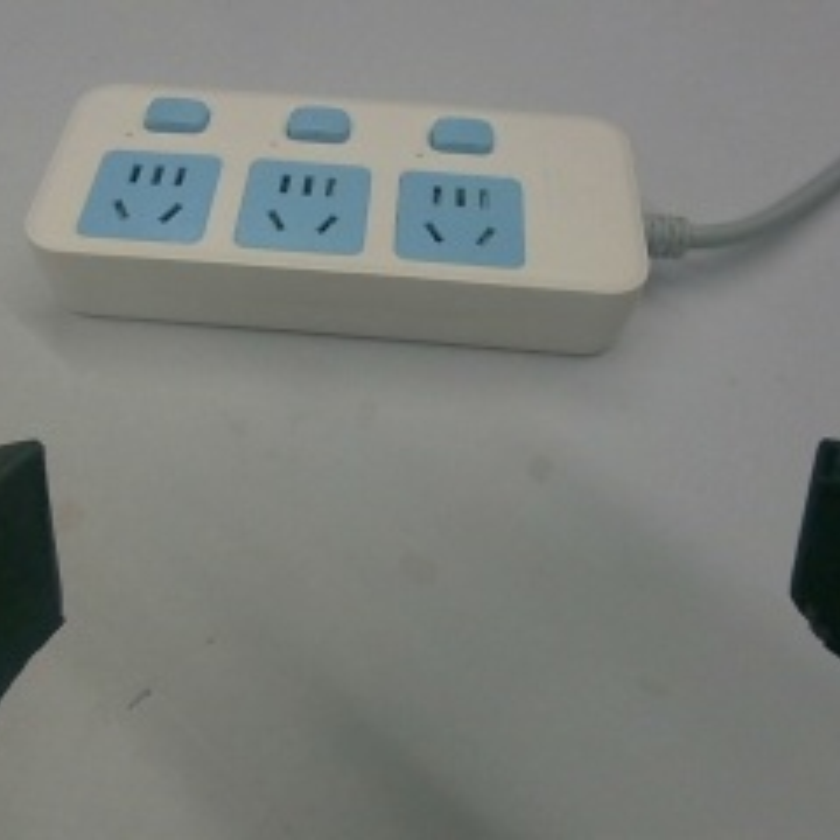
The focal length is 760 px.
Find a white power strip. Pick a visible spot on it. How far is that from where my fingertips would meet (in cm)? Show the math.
Where the fingertips would meet: pixel (416, 463), depth ≈ 11.2 cm
White power strip: pixel (344, 218), depth ≈ 20.1 cm
Ahead = object depth − fingertip depth = 20.1 − 11.2 = 8.9 cm
Right of the fingertips ≈ -1.2 cm
Down from the fingertips ≈ -6.0 cm
Distance = √(ahead² + right² + down²) = √(8.9² + (-1.2)² + (-6.0)²) = 10.8 cm
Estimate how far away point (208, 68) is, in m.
0.281
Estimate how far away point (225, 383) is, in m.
0.209
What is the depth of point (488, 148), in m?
0.216
